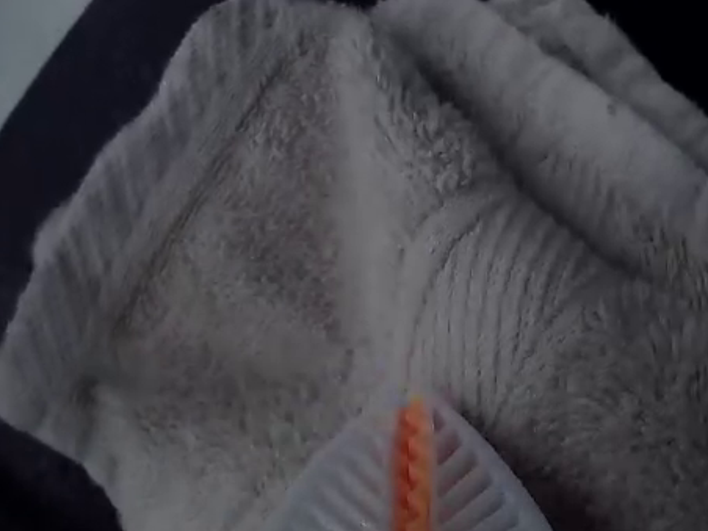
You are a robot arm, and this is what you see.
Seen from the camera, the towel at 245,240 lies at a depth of 14.3 cm.
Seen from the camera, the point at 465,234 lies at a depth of 11.9 cm.
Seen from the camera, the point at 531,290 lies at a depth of 11.6 cm.
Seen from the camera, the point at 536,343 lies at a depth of 11.6 cm.
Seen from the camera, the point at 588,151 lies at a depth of 12.2 cm.
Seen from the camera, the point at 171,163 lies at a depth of 14.3 cm.
